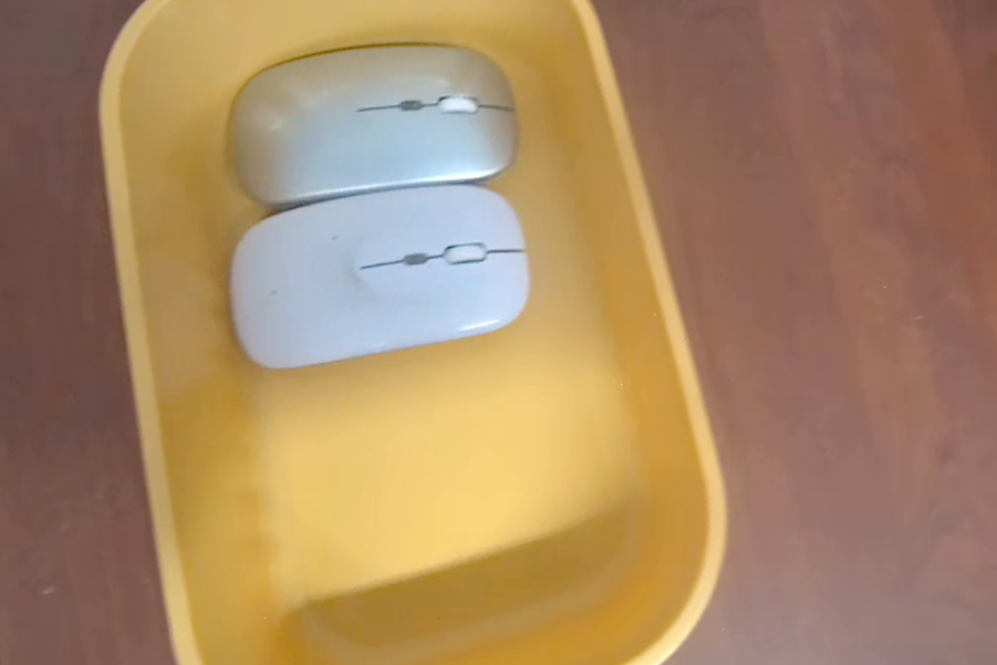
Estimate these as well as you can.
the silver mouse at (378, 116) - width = 54 mm
